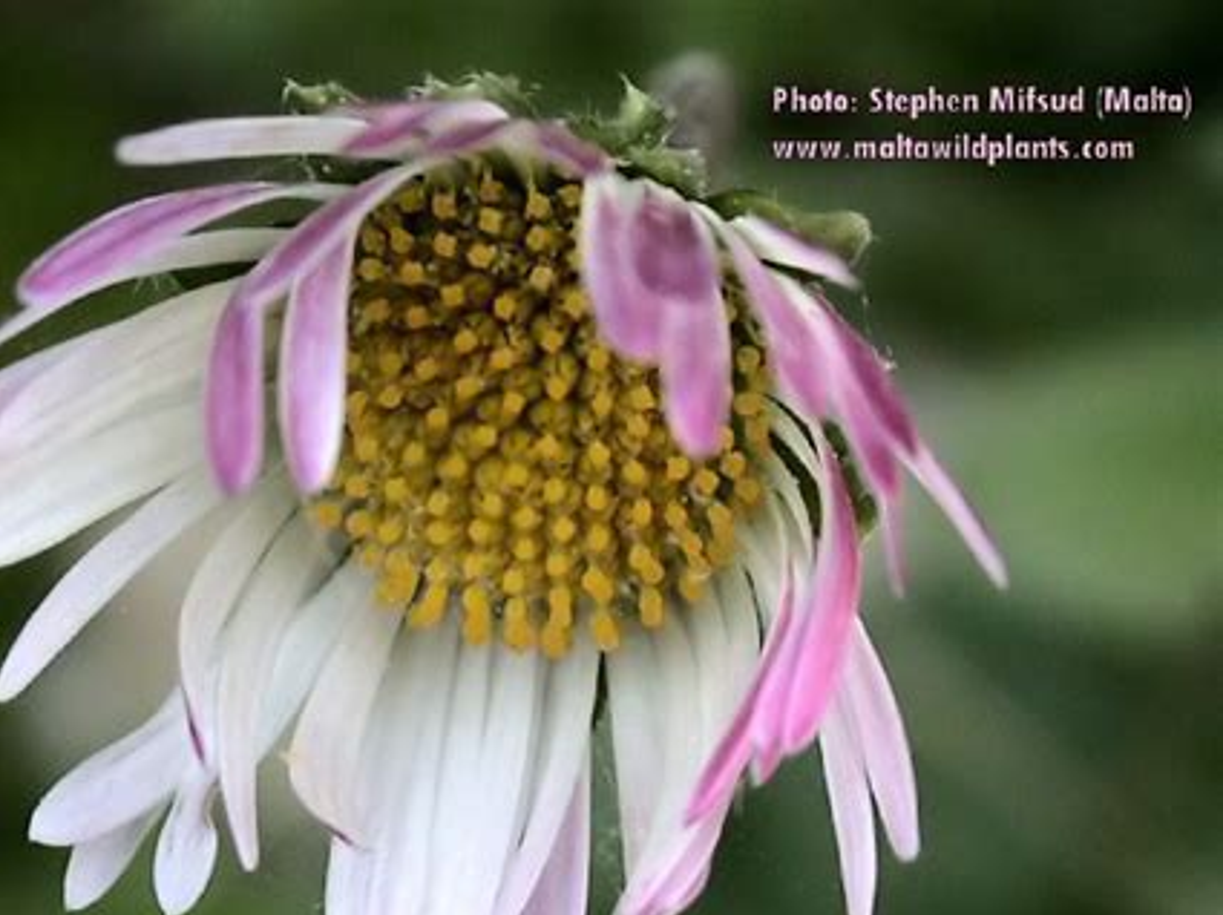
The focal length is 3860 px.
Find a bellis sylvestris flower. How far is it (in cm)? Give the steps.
Pixel: (456, 530)
Edges: (50, 254), (913, 850)
Apparent size = sqrt((913 - 50)^2 + (850 - 254)^2) = 1049 px
Physical size: about 2.2 cm
Distance = focal length * physical size / apparent size = 3860 * 2.2 / 1049 = 8.1 cm
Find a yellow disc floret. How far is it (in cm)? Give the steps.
Pixel: (519, 430)
Edges: (392, 199), (634, 625)
Apparent size = sqrt((634 - 392)^2 + (625 - 199)^2) = 490 px
Physical size: about 1.0 cm
Distance = focal length * physical size / apparent size = 3860 * 1.0 / 490 = 7.9 cm
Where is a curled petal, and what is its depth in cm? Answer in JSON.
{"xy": [824, 614], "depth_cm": 7.3}
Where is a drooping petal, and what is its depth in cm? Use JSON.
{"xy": [473, 841], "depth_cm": 8.4}
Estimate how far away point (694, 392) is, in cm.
6.9
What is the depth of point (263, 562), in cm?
8.5
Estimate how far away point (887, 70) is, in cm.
10.8
